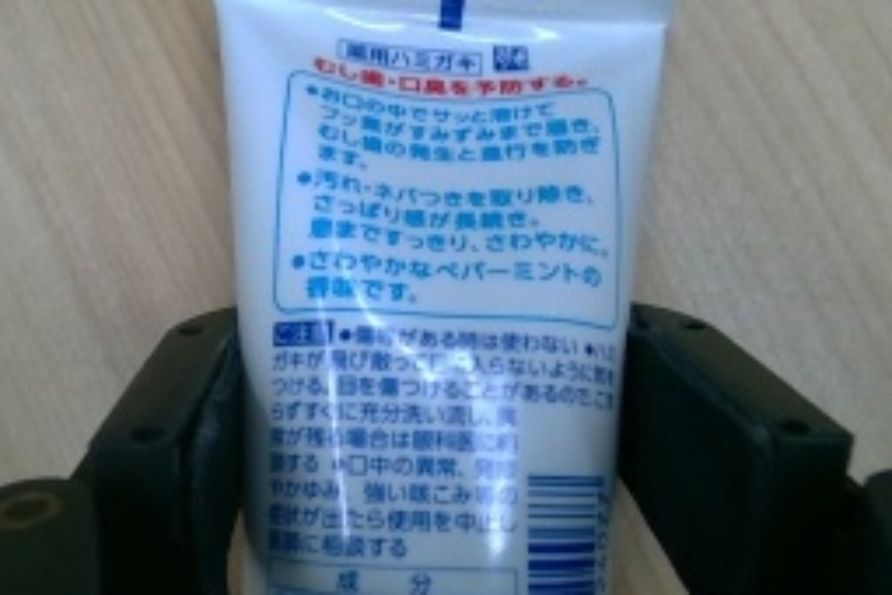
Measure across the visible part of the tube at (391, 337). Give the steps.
Real size ≈ 4.2 cm
Edge pixels: (239, 337), (624, 337)
Size in pixels = 624 - 239 = 385 px
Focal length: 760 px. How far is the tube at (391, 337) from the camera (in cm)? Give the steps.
Depth = focal length · real size / size in pixels = 760 · 4.2 / 385 = 8.3 cm
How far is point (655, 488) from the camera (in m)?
0.081
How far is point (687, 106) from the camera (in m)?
0.111
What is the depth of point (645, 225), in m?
0.110
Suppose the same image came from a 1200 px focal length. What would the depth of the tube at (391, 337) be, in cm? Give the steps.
Depth = focal length · real size / size in pixels = 1200 · 4.2 / 385 = 13.1 cm
